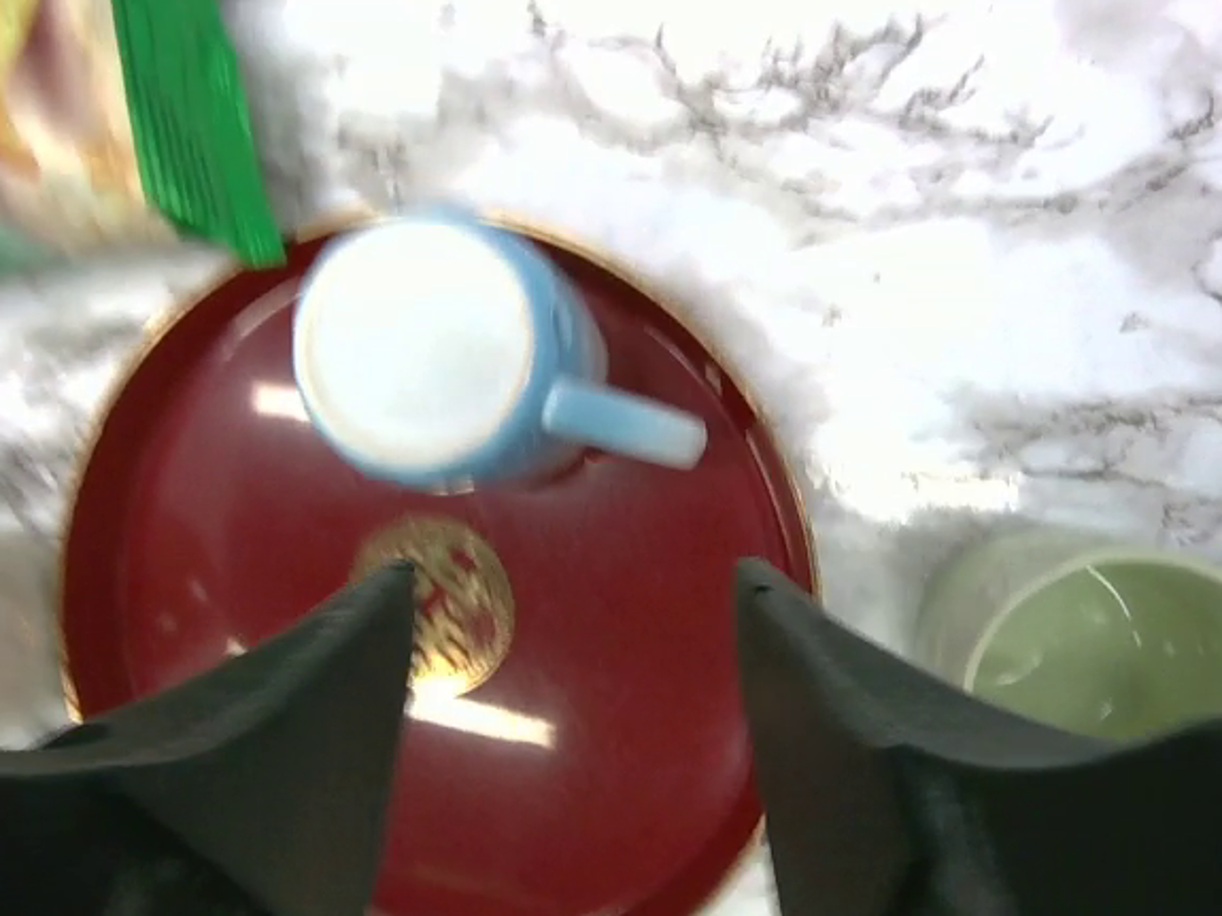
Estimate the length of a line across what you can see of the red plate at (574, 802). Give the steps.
Physical span ≈ 29.4 cm
Edges: (172, 326), (745, 847)
Span in the image = sqrt((745 - 172)^2 + (847 - 326)^2) = 774 px
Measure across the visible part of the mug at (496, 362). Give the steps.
Physical span ≈ 7.5 cm
Edges: (482, 221), (508, 477)
Span in the image = sqrt((508 - 482)^2 + (477 - 221)^2) = 257 px
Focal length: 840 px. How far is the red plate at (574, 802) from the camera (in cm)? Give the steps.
Distance from the camera = focal length * physical span / span in the image = 840 * 29.4 / 774 = 31.9 cm
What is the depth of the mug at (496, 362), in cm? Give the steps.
Distance from the camera = focal length * physical span / span in the image = 840 * 7.5 / 257 = 24.5 cm
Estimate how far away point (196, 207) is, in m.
0.288
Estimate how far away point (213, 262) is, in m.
0.349
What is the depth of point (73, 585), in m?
0.338
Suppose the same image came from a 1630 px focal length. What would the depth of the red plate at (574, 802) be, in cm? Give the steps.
Distance from the camera = focal length * physical span / span in the image = 1630 * 29.4 / 774 = 61.9 cm
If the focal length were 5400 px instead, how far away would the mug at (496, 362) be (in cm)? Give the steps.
Distance from the camera = focal length * physical span / span in the image = 5400 * 7.5 / 257 = 157.6 cm
